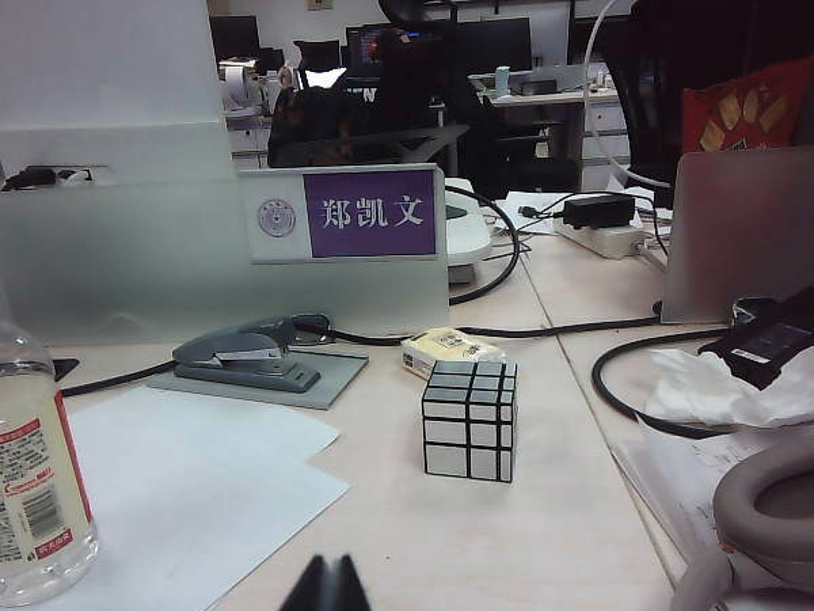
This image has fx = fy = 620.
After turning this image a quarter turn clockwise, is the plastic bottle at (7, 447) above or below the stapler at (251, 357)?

above

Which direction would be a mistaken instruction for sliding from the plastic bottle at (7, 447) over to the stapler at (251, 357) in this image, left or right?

left

